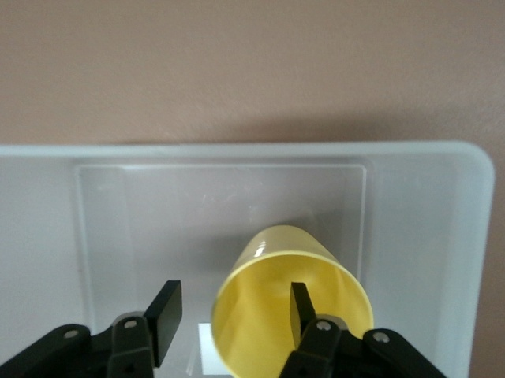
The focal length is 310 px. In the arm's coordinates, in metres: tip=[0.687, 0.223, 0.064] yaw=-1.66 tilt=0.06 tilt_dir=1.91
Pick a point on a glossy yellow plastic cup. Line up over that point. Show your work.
Glossy yellow plastic cup: pixel (251, 323)
Spot straight below the gripper: (240, 288)
Gap right in the picture ≈ 0.007 m
Gap up in the picture ≈ -0.020 m
Picture right, in the arm's axes = (cos(yaw), sin(yaw)) = (cos(-1.66), sin(-1.66)) = (-0.089, -0.996)
Picture up, in the arm's axes = (-sin(yaw), cos(yaw)) = (0.996, -0.089)
Move = gap right × picture right + gap up × picture up = 0.007 × (-0.089, -0.996) + (-0.020) × (0.996, -0.089) = (-0.021, -0.005) m
New position = tip + move = (0.687, 0.223) + (-0.021, -0.005) = (0.666, 0.218) m
Length of the move = √((-0.021)² + (-0.005)²) = 0.022 m
Lined up before the move (within 0.02 m)? 0.022 ≥ 0.02, so no
